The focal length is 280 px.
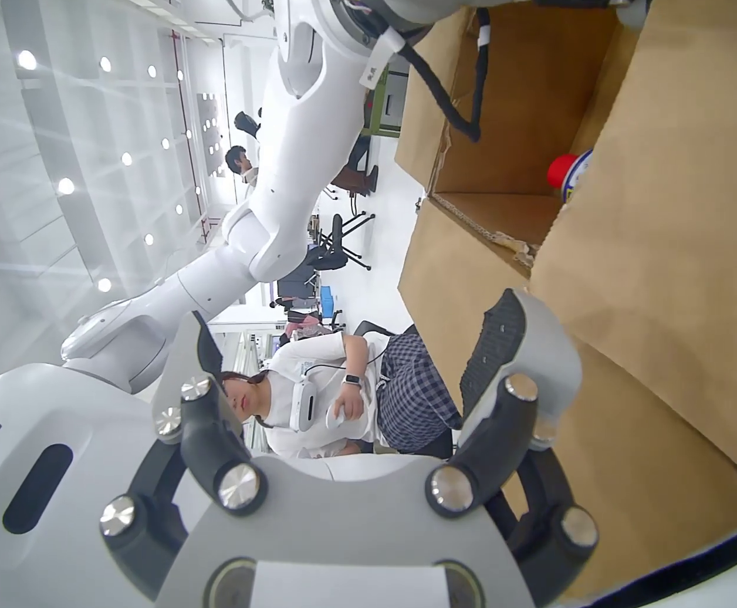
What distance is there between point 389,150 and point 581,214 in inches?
99.50

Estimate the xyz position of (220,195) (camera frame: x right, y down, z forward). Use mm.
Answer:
(-3297, -2402, 5893)

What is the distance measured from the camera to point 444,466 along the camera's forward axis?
0.06 metres

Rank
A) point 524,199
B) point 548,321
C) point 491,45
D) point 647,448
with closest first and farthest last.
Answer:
point 548,321, point 647,448, point 491,45, point 524,199

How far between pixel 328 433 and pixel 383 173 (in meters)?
2.26

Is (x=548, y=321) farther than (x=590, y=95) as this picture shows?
No

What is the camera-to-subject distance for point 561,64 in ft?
0.78

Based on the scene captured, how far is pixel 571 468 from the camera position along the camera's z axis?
0.461 feet

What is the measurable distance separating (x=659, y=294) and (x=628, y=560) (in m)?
0.11

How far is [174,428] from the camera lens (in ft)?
0.24

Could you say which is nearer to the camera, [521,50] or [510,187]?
[521,50]

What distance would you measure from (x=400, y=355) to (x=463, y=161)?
69.0 cm

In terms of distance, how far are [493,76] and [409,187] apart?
6.202ft

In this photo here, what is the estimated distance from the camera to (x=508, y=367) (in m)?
0.08

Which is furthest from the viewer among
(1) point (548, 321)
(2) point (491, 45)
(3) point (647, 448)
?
(2) point (491, 45)

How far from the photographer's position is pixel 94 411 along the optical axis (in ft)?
0.81

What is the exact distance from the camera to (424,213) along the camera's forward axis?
0.979 ft

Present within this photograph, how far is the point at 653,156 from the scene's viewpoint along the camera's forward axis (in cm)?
10.1

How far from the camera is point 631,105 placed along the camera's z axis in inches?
4.18

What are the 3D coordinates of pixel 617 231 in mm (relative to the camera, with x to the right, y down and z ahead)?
(109, -31, 118)

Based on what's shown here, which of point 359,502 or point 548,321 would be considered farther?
point 548,321

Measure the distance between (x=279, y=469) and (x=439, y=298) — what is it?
8.99 inches

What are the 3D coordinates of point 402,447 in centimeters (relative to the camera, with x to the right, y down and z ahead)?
(10.4, 45.4, 89.6)
